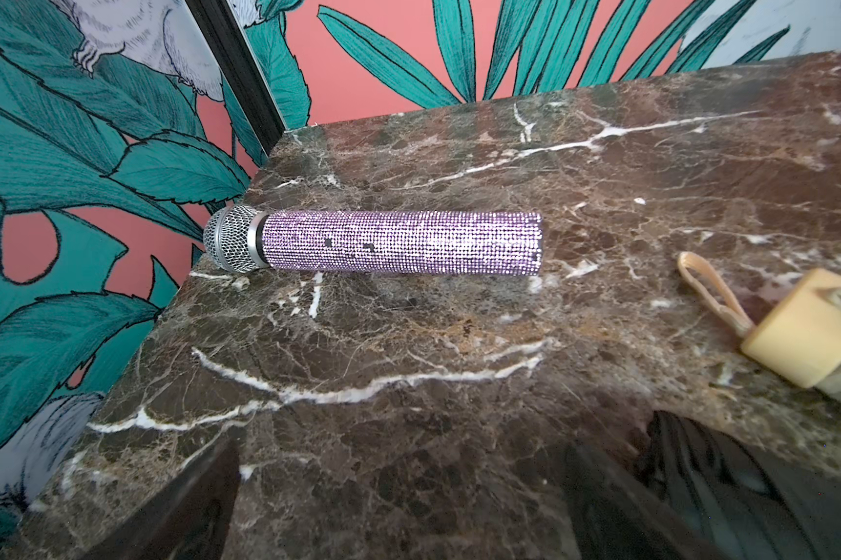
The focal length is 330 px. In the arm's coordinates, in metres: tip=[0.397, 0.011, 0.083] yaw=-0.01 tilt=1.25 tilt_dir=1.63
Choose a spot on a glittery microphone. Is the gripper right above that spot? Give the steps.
Glittery microphone: at (490, 243)
Spot straight below the gripper: (427, 505)
Gap right in the picture ≈ 0.049 m
Gap up in the picture ≈ 0.112 m
Picture right, in the arm's axes = (cos(yaw), sin(yaw)) = (cos(-0.01), sin(-0.01)) = (1.000, -0.010)
Picture up, in the arm's axes = (-sin(yaw), cos(yaw)) = (0.010, 1.000)
Move = gap right × picture right + gap up × picture up = 0.049 × (1.000, -0.010) + 0.112 × (0.010, 1.000) = (0.050, 0.112) m
New position = tip + move = (0.397, 0.011) + (0.050, 0.112) = (0.447, 0.123) m
Distance to move = √(0.050² + 0.112²) = 0.123 m
Lined up (within 0.02 m)? 0.123 ≥ 0.02, so no
